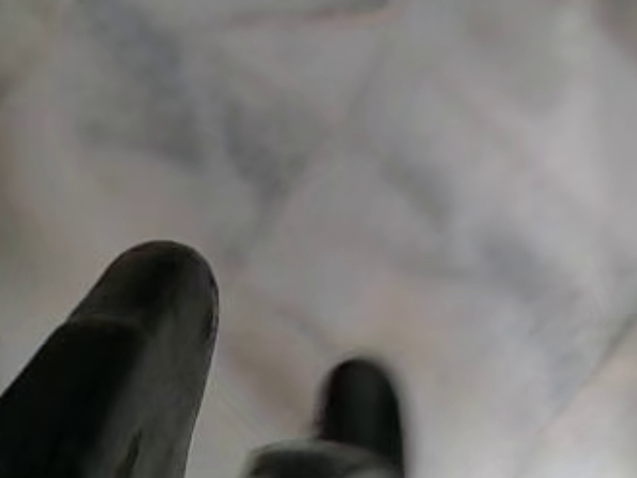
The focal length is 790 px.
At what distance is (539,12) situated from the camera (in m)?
0.61

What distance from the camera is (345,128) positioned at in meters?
0.64

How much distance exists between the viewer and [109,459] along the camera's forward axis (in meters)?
0.07

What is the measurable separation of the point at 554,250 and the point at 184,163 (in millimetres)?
311

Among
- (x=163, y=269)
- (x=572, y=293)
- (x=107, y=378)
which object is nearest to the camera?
(x=107, y=378)

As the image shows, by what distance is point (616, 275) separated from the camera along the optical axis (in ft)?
1.97

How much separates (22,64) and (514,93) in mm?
427

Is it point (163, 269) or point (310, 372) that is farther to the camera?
point (310, 372)

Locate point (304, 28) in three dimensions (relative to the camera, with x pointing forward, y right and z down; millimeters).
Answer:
(646, -11, -176)

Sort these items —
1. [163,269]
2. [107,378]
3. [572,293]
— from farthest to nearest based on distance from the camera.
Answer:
[572,293] → [163,269] → [107,378]

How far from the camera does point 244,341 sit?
64.8 centimetres

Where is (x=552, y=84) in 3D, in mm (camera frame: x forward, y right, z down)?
(612, 186, -123)

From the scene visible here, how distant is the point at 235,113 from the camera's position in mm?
654

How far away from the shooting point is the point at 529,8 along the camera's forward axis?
0.62 meters

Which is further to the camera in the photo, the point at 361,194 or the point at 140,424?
the point at 361,194

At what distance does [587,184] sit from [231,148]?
29.0cm

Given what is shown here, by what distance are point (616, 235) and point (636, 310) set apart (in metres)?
0.06

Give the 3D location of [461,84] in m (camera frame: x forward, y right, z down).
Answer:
(0.623, 0.115, -0.125)

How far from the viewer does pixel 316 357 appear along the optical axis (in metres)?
0.64

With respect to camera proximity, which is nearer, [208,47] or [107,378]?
[107,378]

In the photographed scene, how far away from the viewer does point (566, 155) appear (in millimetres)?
609

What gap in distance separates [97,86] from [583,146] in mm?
410

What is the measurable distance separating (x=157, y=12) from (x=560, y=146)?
14.01 inches
